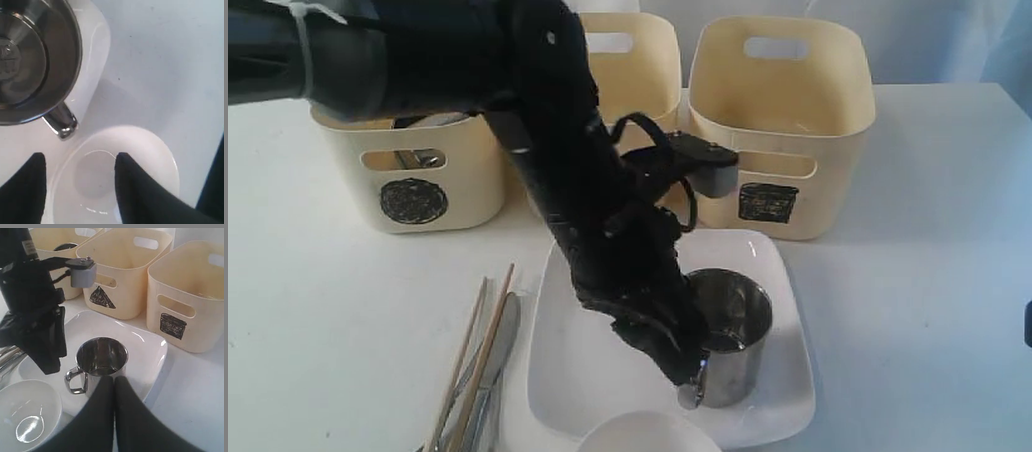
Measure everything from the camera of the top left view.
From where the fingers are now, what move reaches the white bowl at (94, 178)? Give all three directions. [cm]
Expressed in the hand's own frame, the displacement to the white bowl at (94, 178) is 1 cm to the right, 8 cm down and 10 cm forward.
